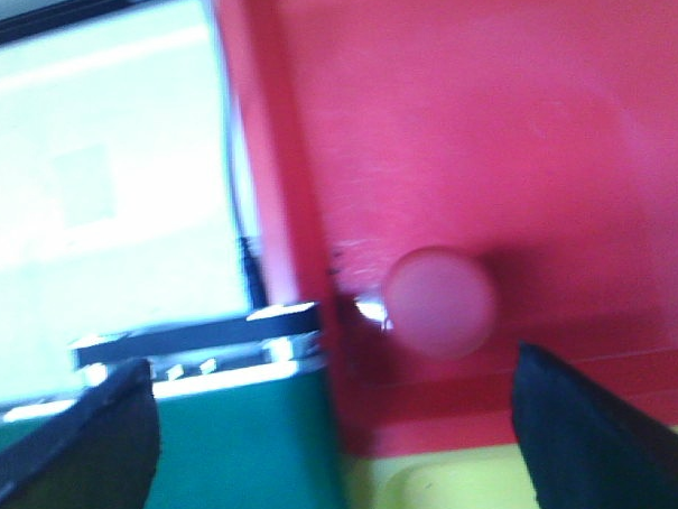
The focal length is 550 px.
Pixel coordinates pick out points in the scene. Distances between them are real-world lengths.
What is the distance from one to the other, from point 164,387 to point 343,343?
0.285 feet

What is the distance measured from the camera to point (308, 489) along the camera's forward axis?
7.63 inches

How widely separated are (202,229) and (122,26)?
0.118m

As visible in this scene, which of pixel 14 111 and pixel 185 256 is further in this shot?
pixel 14 111

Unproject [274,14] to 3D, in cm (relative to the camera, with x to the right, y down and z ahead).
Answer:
(-3.2, -11.7, 26.8)

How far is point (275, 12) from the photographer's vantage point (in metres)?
0.269

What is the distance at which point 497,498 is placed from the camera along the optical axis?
24.8cm

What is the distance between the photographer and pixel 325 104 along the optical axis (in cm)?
26.8

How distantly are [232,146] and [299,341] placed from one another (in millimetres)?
125

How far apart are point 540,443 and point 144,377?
0.244ft

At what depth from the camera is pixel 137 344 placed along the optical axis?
22.3 cm

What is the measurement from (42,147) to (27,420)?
15.4 centimetres

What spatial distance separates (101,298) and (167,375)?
0.101 m

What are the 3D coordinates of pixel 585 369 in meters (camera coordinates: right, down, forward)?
(0.104, 0.048, 0.237)

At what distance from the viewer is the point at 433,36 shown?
259 mm

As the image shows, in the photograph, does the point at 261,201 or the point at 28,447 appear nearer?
the point at 28,447

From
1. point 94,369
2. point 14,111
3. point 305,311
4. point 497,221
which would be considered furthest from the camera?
point 14,111

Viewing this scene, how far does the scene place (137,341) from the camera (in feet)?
0.732

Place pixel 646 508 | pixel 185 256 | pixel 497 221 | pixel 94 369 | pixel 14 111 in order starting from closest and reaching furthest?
1. pixel 646 508
2. pixel 94 369
3. pixel 497 221
4. pixel 185 256
5. pixel 14 111

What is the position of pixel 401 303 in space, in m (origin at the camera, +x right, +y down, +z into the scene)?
(0.021, 0.016, 0.182)

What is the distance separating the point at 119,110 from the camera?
0.290 meters

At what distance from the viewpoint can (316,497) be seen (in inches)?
7.63

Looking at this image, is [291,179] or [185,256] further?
[185,256]
